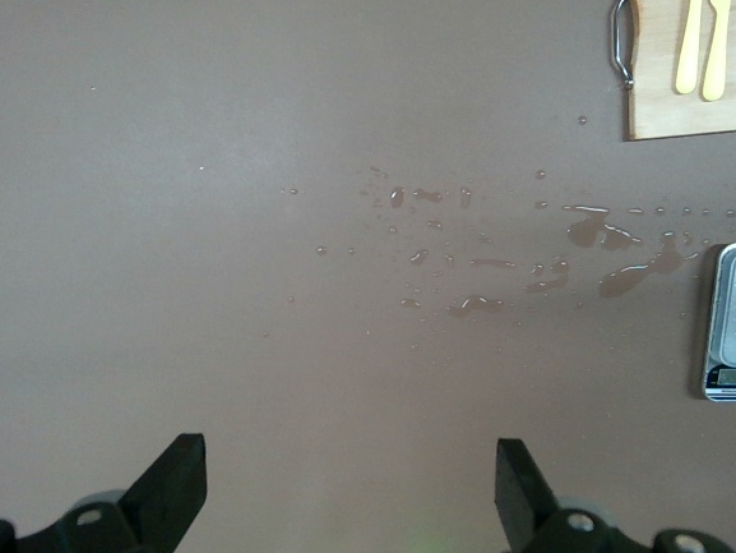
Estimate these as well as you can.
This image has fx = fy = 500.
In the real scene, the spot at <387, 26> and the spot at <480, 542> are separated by 69.1 centimetres, point to point.
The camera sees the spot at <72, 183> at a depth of 62.2 centimetres.
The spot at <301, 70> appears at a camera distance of 58.3 centimetres.
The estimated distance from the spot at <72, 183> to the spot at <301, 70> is 31.9 centimetres.
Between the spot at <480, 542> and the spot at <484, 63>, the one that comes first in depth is the spot at <484, 63>.
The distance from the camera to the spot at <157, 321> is 65.2 centimetres.
